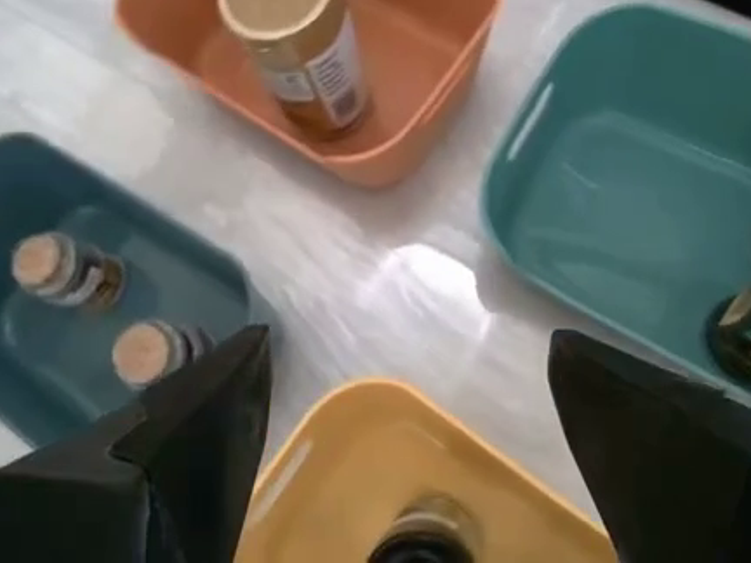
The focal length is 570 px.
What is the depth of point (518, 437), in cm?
30.6
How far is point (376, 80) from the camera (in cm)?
37.6
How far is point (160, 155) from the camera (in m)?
0.397
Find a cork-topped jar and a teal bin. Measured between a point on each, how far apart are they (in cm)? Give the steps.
Cork-topped jar: at (282, 4), depth: about 27.2 cm
Teal bin: at (692, 120), depth: about 30.9 cm
Gap in the image plane: about 22.6 cm
Depth gap = 30.9 - 27.2 = 3.7 cm
Distance = sqrt(gap in the image plane^2 + depth gap^2) = sqrt(22.6^2 + 3.7^2) = 22.9 cm
